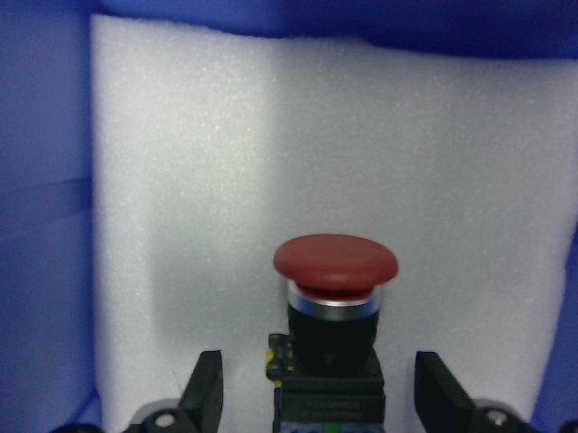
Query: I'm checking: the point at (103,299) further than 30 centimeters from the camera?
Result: Nope
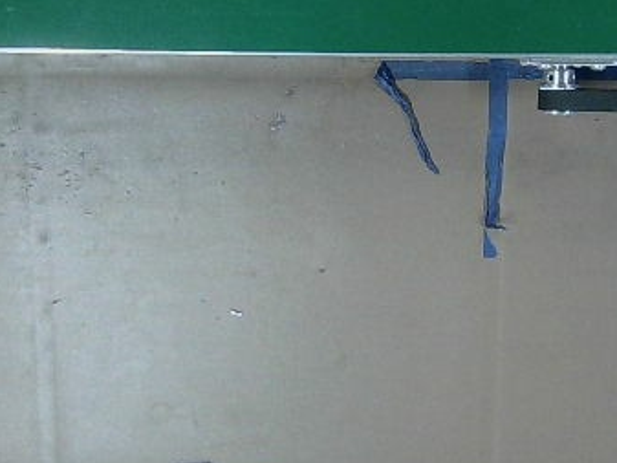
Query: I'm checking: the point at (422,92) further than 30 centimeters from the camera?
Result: Yep
